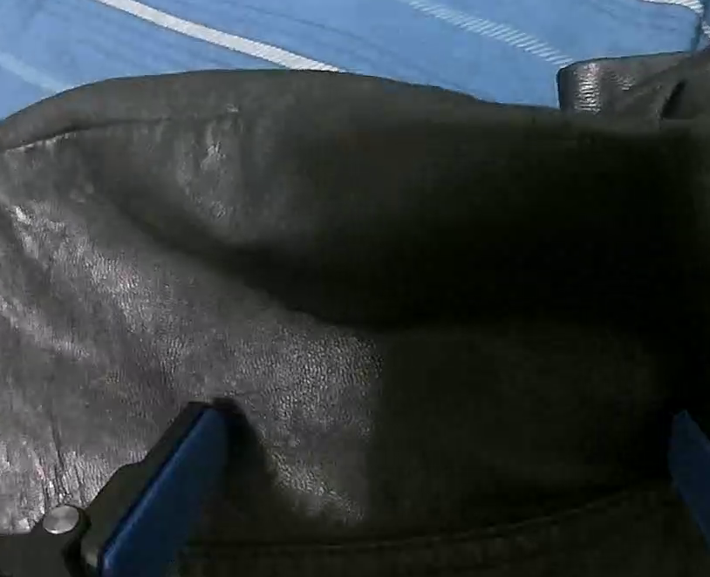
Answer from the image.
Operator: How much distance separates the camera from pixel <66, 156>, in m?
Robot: 0.120 m.
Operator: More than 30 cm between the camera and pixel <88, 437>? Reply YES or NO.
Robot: NO.
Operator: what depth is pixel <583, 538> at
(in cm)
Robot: 9.5 cm.
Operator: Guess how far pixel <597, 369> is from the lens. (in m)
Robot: 0.096 m.
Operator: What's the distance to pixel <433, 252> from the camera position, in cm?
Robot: 9.9 cm.
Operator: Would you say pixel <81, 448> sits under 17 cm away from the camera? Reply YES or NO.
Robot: YES.
